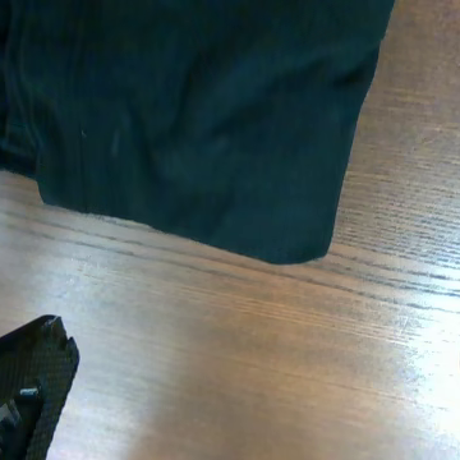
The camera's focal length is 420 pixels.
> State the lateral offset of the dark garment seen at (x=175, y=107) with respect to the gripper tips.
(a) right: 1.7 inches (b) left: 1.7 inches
b
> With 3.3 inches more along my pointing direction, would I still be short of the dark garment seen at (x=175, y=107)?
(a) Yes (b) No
a
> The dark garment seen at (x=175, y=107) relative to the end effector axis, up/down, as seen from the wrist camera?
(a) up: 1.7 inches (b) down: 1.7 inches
a
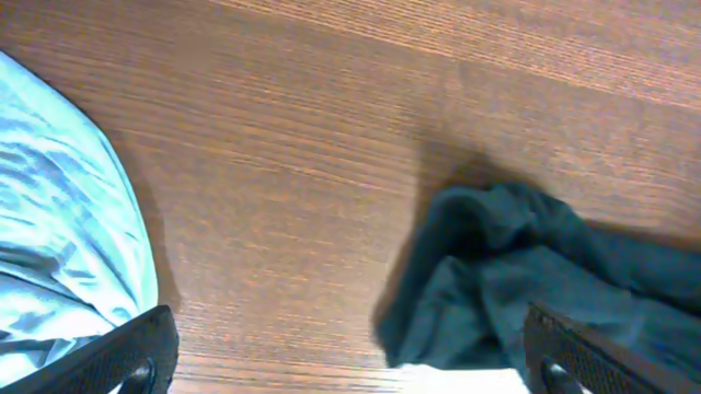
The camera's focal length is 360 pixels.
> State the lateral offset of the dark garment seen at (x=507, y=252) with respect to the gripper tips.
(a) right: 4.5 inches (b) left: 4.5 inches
a
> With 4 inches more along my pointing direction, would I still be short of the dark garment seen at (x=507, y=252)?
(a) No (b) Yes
b
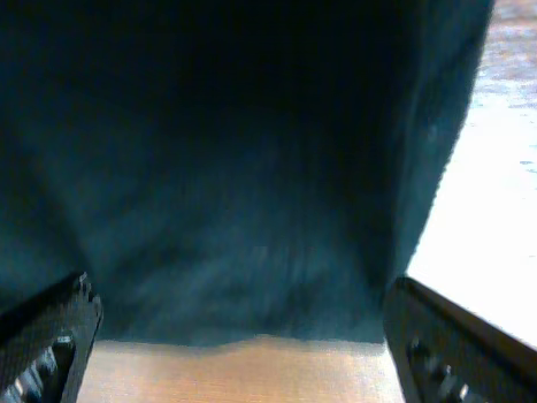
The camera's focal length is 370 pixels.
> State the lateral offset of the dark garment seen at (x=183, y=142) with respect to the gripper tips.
left: 0.5 inches
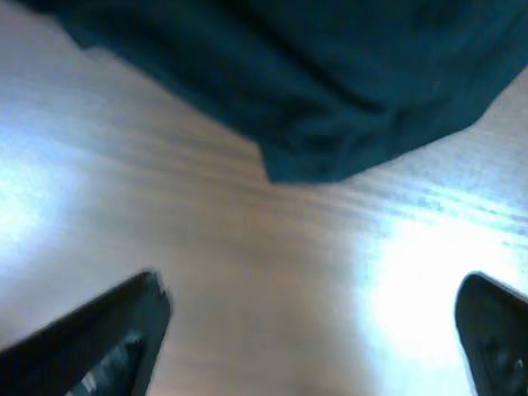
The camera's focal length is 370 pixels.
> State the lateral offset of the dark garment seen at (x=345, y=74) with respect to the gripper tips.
right: 0.7 inches
